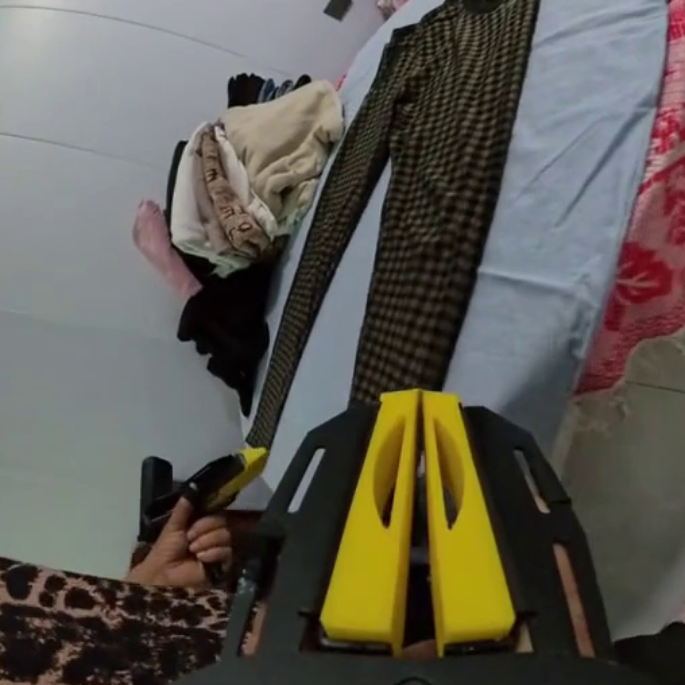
### How much distance separates the camera from the point at x=170, y=237? A rough figure will do.
119 centimetres.

### Compute the norm of the vector from the point at x=429, y=138 to the point at x=496, y=170. A rough figure will do.
20 centimetres.

### Which has the lower depth value, the point at x=291, y=103 or the point at x=429, y=138?
The point at x=429, y=138.

### If I'm looking through this camera, how far away is the point at x=407, y=99? A rough figure will do.
70 centimetres.

### From the camera's point of view, which is nearer: the point at x=328, y=97 or the point at x=131, y=509?
The point at x=328, y=97.

### the depth at the point at x=496, y=170? A rough figure will do.
43 centimetres.

### What's the distance between the point at x=170, y=237 and the point at x=291, y=103? A rough figure will do.
59 centimetres.

